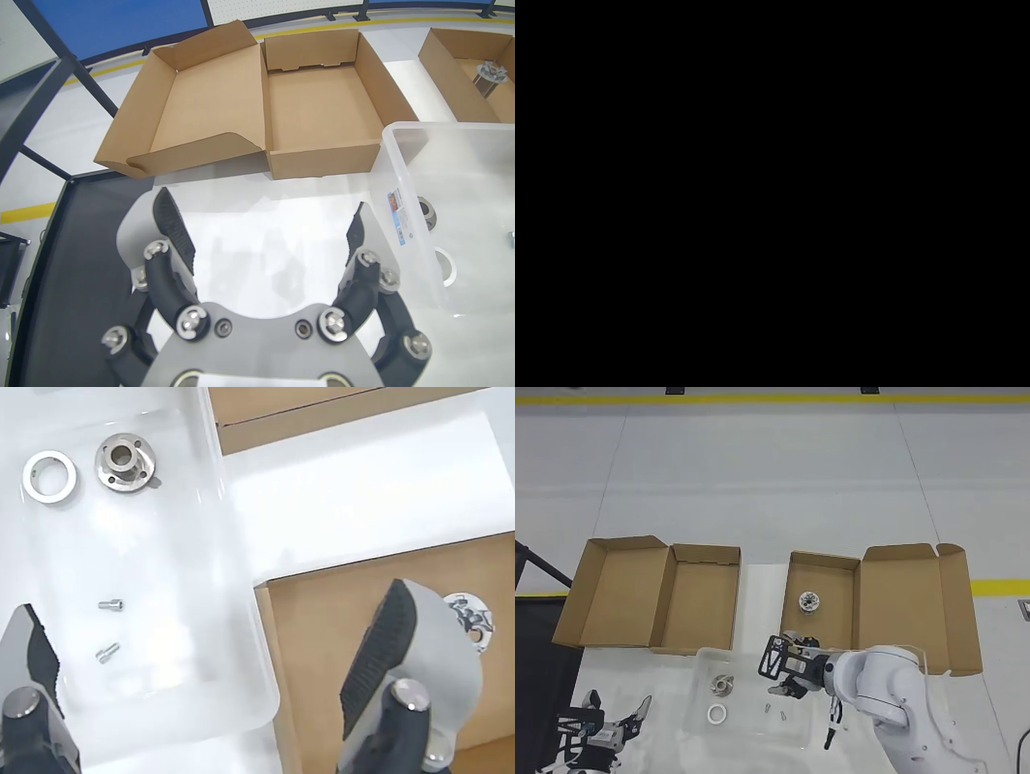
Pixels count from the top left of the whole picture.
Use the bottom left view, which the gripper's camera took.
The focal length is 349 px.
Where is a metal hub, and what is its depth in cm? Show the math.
Pixel: (125, 464)
Opposite edges: (95, 463), (155, 463)
Apparent size = 155 − 95 = 60 px
Real size ≈ 5.6 cm
Distance = focal length × real size ÷ apparent size = 349 × 5.6 ÷ 60 = 32.6 cm
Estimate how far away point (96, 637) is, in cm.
33.1
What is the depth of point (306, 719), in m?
0.331
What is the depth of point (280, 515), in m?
0.337
